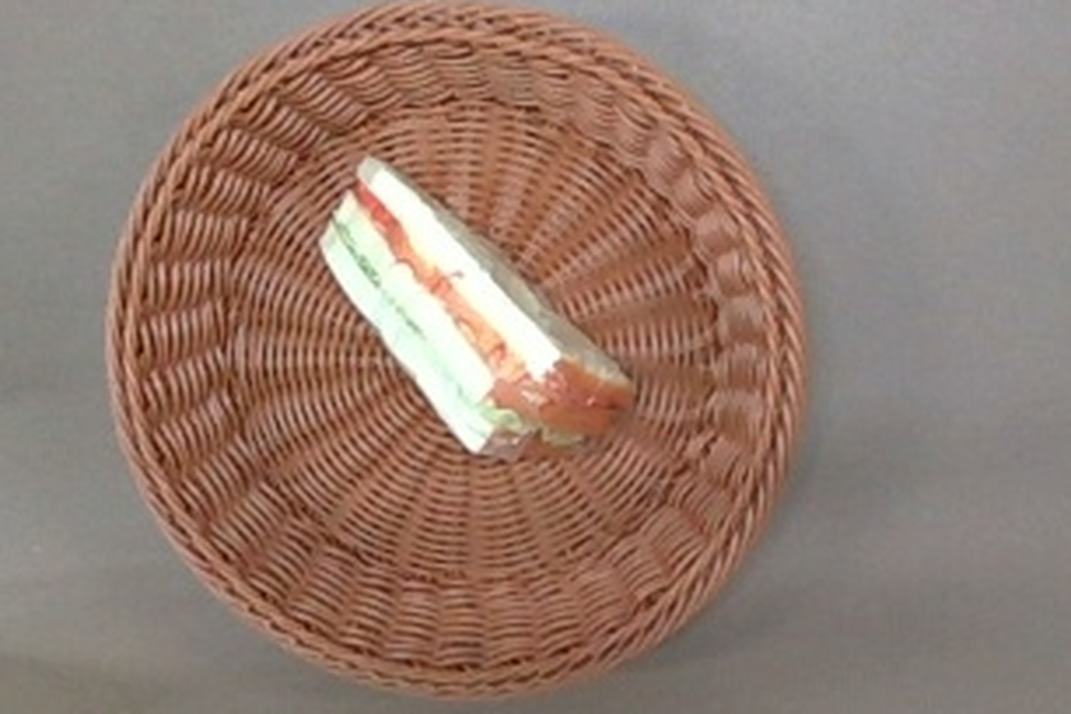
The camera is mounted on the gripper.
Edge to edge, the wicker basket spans 0.290 m.
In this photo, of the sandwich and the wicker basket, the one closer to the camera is the sandwich.
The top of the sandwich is 0.127 m above the table.
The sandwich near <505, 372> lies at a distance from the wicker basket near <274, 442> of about 0.172 m.
